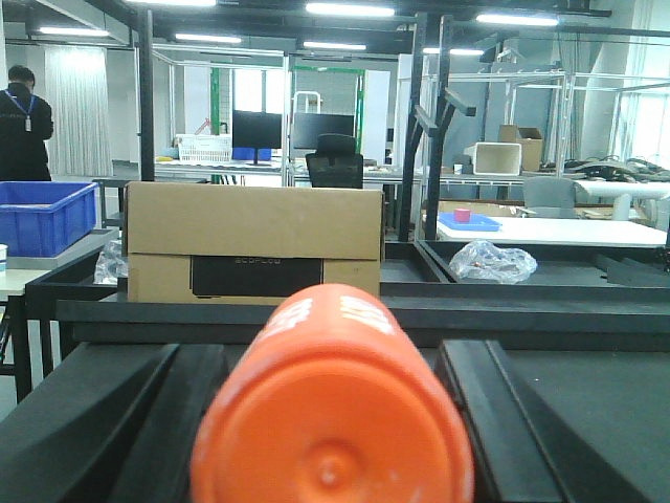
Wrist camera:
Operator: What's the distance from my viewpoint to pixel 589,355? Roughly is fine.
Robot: 96cm
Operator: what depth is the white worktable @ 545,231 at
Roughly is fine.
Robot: 214cm
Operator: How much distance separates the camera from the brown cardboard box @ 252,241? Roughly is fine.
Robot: 92cm
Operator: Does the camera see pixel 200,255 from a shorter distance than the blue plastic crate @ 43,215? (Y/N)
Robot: Y
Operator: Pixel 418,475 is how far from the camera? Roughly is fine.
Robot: 8cm
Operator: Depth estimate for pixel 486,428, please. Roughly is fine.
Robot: 8cm
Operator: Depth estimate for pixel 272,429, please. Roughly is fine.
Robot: 8cm
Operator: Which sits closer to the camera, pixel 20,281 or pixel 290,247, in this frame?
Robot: Pixel 290,247
